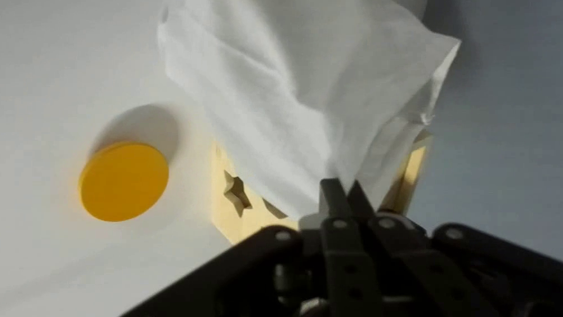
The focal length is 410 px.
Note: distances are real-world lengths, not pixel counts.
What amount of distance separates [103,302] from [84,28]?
0.872 ft

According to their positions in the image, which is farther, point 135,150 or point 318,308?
point 135,150

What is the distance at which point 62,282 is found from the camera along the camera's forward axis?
0.353 meters

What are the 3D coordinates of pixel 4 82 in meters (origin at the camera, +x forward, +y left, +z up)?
(0.250, 0.173, 0.048)

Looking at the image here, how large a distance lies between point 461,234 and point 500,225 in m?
0.457

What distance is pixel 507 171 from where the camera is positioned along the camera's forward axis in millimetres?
494

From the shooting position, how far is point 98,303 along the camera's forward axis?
0.393 m

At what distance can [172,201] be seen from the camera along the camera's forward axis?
0.391 meters

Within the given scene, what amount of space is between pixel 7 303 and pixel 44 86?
189 mm

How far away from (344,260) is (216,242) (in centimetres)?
38.4

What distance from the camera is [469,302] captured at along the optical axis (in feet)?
0.286

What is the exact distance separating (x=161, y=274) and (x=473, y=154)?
1.302 ft

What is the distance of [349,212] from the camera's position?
0.138m

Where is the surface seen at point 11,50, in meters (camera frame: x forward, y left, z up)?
(0.244, 0.164, 0.066)

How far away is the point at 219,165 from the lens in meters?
0.388

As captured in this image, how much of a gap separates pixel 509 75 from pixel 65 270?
19.38 inches

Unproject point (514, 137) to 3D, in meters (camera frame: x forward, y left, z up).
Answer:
(0.479, -0.266, 0.024)

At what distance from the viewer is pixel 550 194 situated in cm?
46.4

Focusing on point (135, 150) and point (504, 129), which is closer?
point (135, 150)

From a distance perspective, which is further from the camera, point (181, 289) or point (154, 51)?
point (154, 51)

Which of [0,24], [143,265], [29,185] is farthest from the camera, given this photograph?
[143,265]

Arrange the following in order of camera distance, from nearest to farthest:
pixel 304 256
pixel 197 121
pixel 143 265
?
pixel 304 256 < pixel 197 121 < pixel 143 265

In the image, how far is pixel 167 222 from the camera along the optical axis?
15.79 inches
